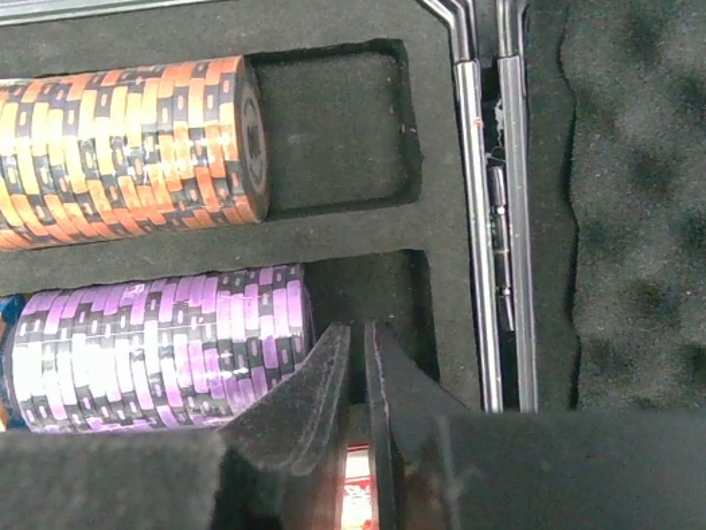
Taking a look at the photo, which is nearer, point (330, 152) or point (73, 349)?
point (73, 349)

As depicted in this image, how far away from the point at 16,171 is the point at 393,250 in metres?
0.093

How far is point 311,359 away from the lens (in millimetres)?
114

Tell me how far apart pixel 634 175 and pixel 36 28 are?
14.3cm

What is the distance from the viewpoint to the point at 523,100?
5.22 inches

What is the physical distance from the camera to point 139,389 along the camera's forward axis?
135mm

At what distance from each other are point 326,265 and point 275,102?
4.7 centimetres

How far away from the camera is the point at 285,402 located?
93 millimetres

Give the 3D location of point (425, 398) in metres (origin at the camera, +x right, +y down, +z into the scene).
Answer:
(0.011, 0.021, 0.091)

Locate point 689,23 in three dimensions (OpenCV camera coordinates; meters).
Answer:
(0.073, -0.052, 0.123)

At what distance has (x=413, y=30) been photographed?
5.32 inches

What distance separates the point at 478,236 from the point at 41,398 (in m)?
0.110

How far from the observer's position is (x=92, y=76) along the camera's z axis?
0.427 feet

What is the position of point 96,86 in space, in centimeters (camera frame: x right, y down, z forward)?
(-5.6, -3.9, 12.7)

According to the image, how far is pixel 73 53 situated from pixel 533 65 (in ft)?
0.345

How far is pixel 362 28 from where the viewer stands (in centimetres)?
13.5

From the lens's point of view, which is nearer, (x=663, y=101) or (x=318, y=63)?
(x=663, y=101)

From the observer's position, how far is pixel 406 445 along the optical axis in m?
0.075

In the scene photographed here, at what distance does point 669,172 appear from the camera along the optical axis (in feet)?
0.434

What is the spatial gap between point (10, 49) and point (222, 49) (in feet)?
0.158

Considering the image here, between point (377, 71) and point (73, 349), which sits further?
point (377, 71)
